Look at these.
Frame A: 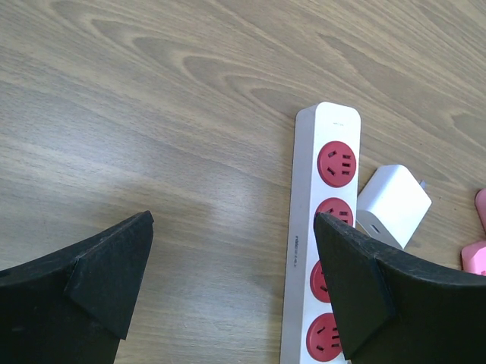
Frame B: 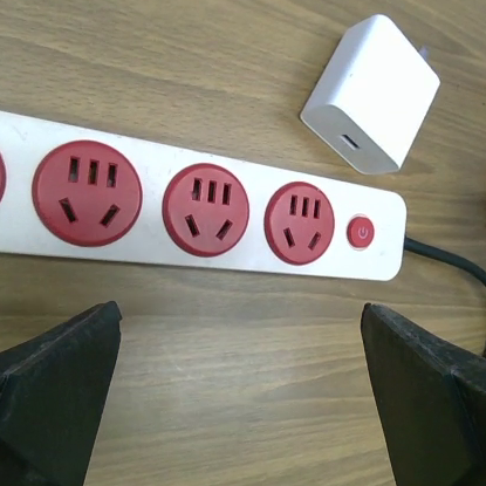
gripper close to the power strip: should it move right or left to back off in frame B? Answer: right
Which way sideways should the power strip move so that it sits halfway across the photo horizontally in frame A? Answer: left
